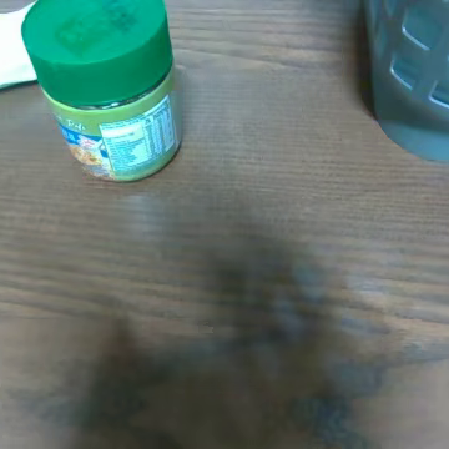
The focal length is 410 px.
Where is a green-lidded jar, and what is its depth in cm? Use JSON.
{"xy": [97, 41], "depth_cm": 17.5}
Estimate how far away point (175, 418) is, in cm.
17.0
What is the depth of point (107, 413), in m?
0.173
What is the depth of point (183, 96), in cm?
27.1
